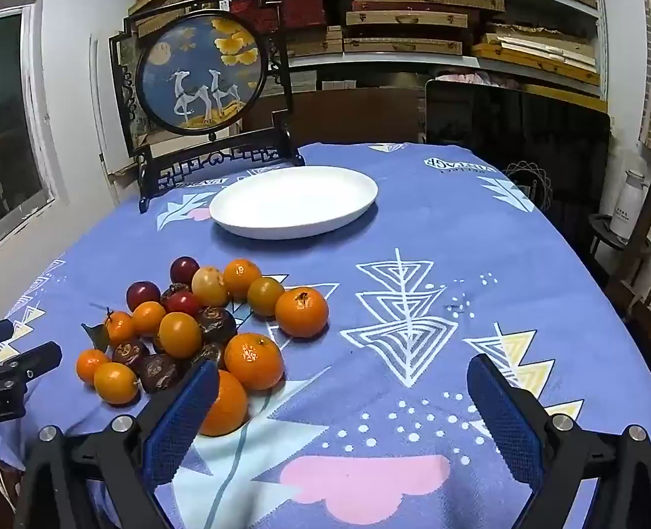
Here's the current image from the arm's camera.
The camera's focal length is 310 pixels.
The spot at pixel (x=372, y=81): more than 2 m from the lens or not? No
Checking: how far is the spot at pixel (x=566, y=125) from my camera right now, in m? The camera is 0.979 m from the spot at pixel (x=566, y=125).
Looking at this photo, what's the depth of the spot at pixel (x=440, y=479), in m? The camera is 0.138 m from the spot at pixel (x=440, y=479).
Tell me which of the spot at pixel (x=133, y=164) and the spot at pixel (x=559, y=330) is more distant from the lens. The spot at pixel (x=133, y=164) is more distant.
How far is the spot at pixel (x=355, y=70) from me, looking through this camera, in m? Estimated at 1.237 m.
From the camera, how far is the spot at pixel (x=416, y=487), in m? That's 0.136 m.
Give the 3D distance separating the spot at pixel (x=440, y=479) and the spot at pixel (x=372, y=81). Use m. The distance is about 1.493 m.
